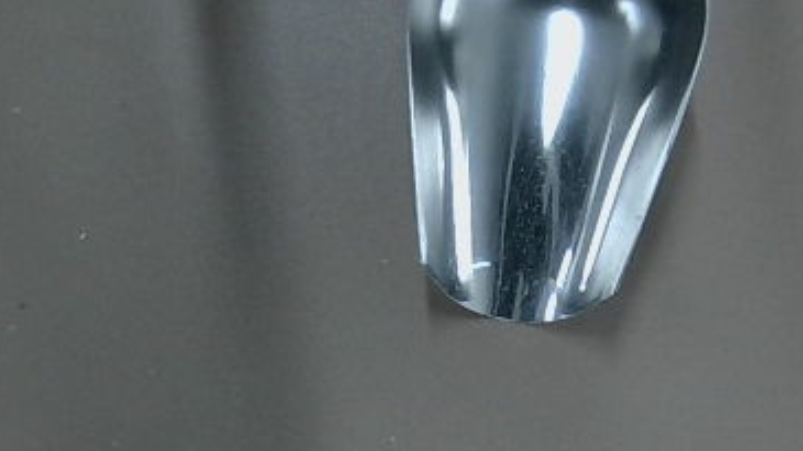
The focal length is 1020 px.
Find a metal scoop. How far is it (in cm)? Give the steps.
Position in the image: (557, 9)
Edges: (412, 88), (689, 88)
Size in the image = 689 − 412 = 277 px
Real size ≈ 9.2 cm
Depth = focal length × real size / size in the image = 1020 × 9.2 / 277 = 33.9 cm
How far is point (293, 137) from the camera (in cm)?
37.0
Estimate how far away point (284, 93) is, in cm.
37.1
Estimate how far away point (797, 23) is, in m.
0.369
